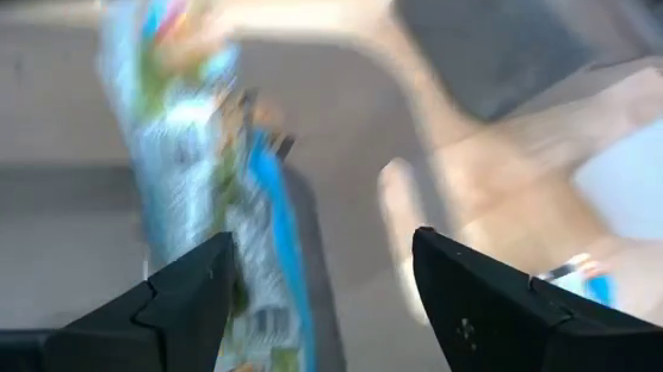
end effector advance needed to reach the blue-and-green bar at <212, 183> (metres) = 0.018
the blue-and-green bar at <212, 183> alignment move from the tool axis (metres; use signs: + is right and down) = -0.033, -0.011
